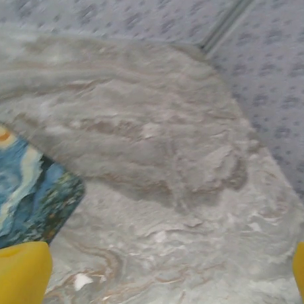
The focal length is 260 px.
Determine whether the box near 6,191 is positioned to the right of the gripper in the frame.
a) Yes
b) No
b

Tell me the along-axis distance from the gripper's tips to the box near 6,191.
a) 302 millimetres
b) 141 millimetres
b

